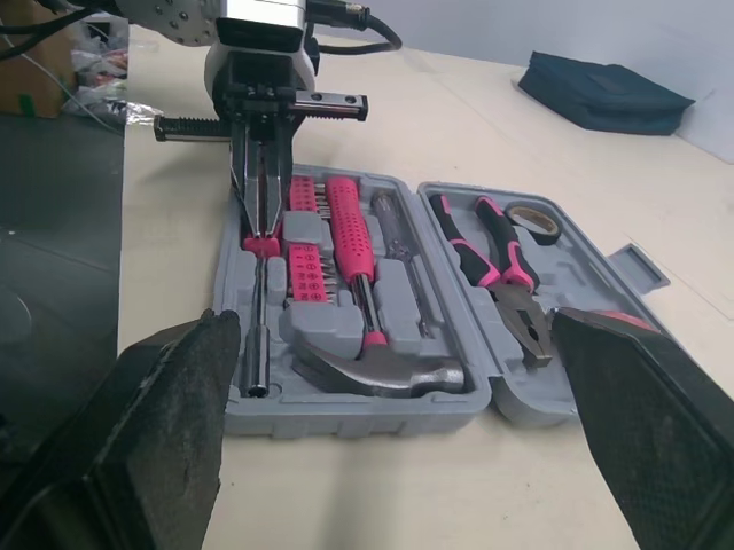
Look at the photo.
> I'd like the distance from the camera to the pink-handled driver at [255, 332]. Use a full sentence.
Measured from the camera, the pink-handled driver at [255, 332] is 21.1 centimetres away.
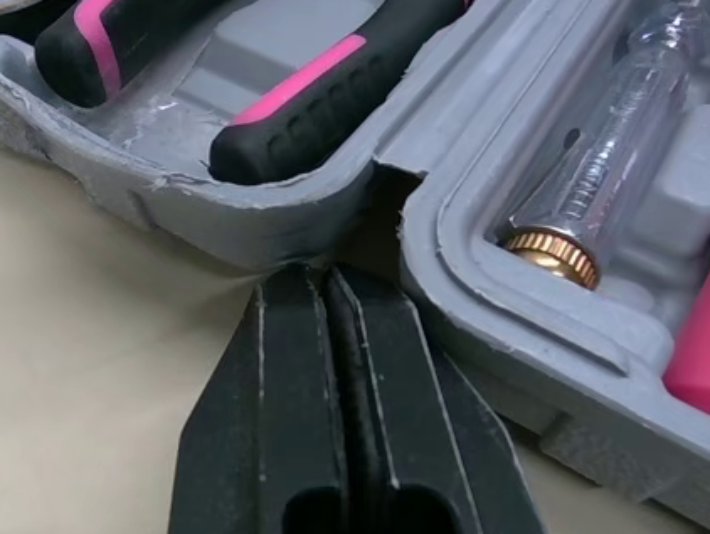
> I'd like the distance from the camera to pixel [581, 255]. Use a full sentence.
Measured from the camera, pixel [581, 255] is 9.4 centimetres away.
